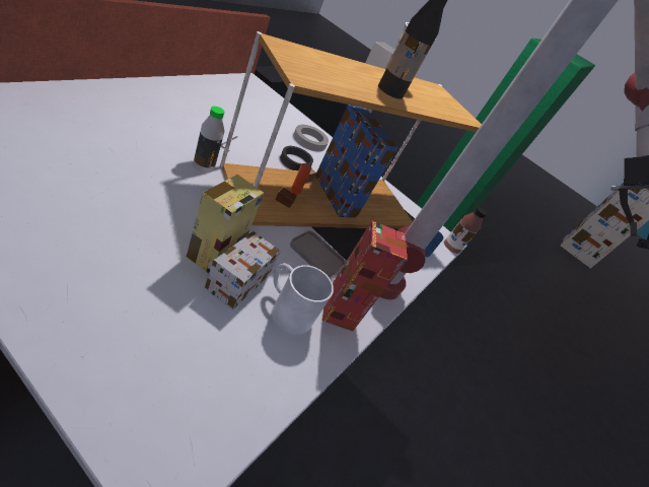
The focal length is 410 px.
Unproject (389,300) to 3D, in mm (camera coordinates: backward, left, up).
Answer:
(-915, -146, -128)

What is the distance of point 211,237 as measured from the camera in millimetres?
720

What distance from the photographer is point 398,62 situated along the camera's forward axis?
81.7 cm

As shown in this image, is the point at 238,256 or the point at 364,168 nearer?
the point at 238,256

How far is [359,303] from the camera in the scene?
755 mm

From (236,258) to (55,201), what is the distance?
1.163 ft

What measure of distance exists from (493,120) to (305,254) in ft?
1.501

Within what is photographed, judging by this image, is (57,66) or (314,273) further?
(57,66)

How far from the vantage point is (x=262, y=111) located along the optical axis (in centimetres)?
131.4

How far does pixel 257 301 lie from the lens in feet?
2.518

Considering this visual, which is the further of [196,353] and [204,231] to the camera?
[204,231]

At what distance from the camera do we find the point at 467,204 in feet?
7.010

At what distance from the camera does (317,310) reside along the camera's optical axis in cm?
71.3

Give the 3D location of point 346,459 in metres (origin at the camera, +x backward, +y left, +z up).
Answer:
(-1.470, -0.078, -0.772)

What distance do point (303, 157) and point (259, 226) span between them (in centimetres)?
36.1

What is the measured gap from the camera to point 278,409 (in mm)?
637

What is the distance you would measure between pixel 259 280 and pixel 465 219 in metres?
0.625
